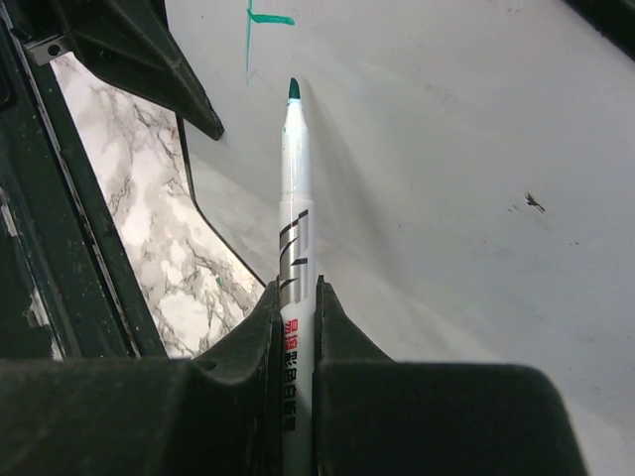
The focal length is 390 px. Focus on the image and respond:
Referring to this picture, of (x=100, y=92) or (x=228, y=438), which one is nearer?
(x=228, y=438)

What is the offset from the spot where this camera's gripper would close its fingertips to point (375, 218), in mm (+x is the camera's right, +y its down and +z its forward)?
(28, -28, 5)

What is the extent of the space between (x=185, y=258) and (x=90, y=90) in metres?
0.206

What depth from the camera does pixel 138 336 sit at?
14.45 inches

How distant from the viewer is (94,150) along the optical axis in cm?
39.0

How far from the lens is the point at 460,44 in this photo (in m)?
0.086

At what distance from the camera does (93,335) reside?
0.369 metres

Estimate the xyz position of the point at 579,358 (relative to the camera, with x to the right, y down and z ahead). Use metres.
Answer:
(0.086, 0.039, 0.127)

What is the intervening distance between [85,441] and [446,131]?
0.101 meters

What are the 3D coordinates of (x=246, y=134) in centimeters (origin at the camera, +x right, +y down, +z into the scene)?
(-3.4, -4.9, 18.1)

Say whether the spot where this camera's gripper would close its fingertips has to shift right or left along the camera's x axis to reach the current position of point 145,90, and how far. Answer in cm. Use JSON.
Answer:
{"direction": "left", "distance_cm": 8.5}

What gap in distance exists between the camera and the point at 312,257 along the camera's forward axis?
0.106 metres

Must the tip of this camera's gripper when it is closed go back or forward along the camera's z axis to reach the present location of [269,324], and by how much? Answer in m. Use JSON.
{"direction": "back", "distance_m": 0.050}

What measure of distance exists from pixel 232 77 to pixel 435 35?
94mm

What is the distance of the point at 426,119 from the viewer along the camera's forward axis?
0.346ft

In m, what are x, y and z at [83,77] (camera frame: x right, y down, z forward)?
(-0.246, -0.169, 0.400)

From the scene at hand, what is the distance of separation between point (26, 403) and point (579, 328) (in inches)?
5.36

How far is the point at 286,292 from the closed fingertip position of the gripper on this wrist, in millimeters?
45

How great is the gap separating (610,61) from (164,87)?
0.186 m

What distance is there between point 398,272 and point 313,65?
3.58 inches

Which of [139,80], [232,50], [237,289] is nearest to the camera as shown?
[232,50]

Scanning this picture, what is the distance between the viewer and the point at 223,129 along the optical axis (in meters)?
0.195

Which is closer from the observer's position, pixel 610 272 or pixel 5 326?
pixel 610 272

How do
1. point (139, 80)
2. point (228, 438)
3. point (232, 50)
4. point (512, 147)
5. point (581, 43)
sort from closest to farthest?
point (228, 438), point (581, 43), point (512, 147), point (232, 50), point (139, 80)

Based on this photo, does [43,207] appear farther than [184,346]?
Yes

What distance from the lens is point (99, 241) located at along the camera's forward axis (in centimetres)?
38.3

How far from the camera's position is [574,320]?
11.8 centimetres
